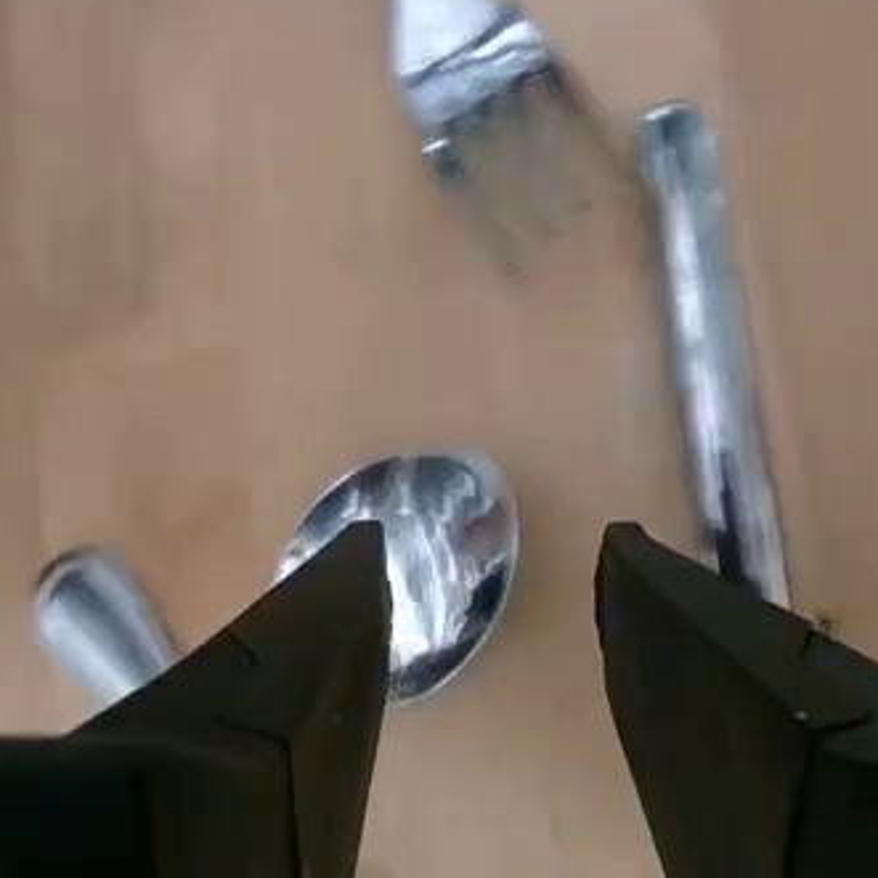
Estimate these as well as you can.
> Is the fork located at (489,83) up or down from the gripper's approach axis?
Up.
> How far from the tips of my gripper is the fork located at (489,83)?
3.6 inches.
